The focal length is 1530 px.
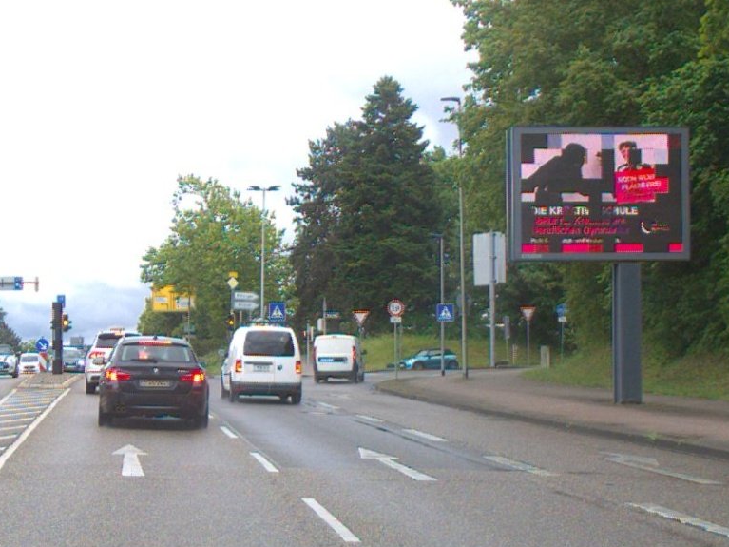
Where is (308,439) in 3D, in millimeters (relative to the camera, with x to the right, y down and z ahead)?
(-873, 2457, 23758)

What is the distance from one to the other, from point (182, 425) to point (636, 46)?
69.0 feet

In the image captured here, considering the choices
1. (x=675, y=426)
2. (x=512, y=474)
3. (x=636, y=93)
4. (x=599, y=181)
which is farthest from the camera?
(x=636, y=93)

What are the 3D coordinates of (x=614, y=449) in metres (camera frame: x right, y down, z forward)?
(3.50, 2.38, 22.38)

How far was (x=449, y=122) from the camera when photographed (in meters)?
52.3

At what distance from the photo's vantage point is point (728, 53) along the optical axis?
116 ft

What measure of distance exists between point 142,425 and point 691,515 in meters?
13.7

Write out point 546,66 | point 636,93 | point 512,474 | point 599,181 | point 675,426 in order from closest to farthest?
point 512,474 → point 675,426 → point 599,181 → point 636,93 → point 546,66

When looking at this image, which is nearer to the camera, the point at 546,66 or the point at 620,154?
the point at 620,154

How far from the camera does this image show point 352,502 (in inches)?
565

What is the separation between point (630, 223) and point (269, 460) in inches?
684

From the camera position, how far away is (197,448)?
69.7ft

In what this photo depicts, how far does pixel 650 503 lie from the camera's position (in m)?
15.1

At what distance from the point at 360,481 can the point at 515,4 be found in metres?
31.8

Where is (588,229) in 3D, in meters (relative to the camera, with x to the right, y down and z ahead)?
(4.83, -0.90, 34.48)

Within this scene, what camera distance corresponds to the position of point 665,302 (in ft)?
152

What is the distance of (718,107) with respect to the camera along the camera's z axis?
43.3 metres

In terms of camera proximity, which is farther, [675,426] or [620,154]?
[620,154]

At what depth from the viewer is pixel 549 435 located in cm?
2633

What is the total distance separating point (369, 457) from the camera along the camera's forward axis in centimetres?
2024

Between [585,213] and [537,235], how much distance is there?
115 centimetres

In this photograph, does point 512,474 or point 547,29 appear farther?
point 547,29

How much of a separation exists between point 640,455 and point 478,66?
36.8 meters
